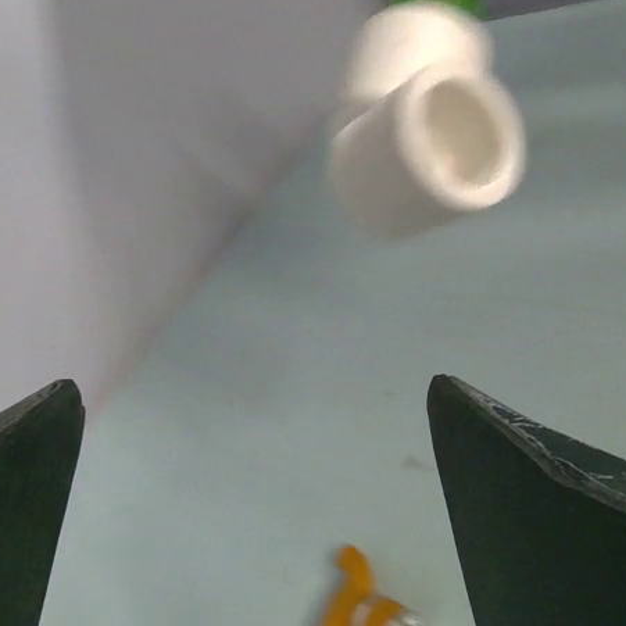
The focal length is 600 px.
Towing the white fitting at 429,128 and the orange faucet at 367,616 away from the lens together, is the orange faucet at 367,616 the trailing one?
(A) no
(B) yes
(A) no
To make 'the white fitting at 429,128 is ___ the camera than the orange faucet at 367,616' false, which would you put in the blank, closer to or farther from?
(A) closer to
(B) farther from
(B) farther from
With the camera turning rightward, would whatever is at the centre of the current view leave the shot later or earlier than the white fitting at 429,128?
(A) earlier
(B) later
(A) earlier
